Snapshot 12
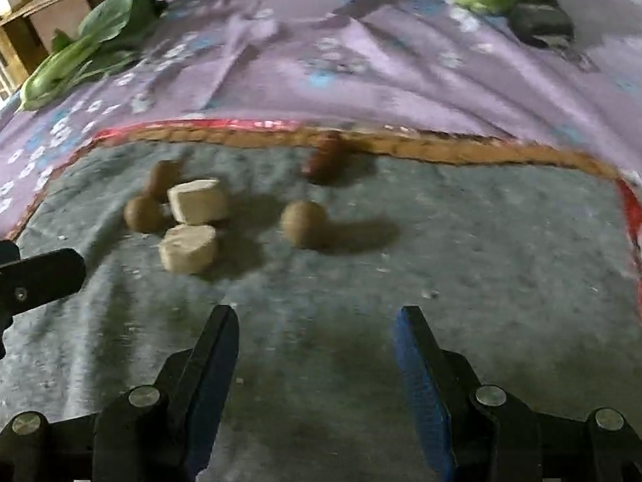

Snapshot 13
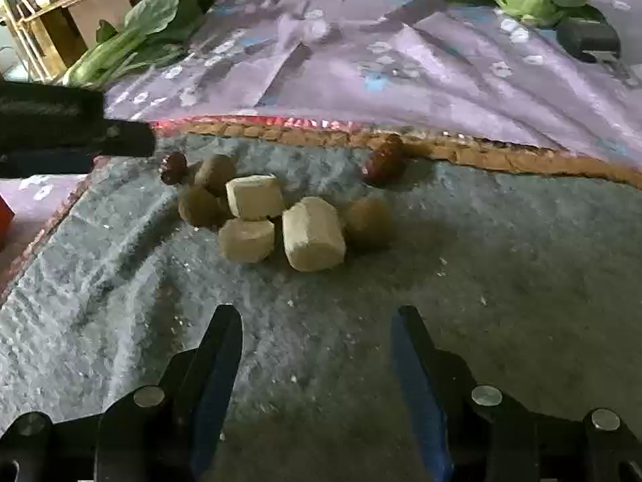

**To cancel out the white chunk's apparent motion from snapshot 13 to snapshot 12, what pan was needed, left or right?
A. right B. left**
B

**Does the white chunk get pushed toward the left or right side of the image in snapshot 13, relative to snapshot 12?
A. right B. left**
A

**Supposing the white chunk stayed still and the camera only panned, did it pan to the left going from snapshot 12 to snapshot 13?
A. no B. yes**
B

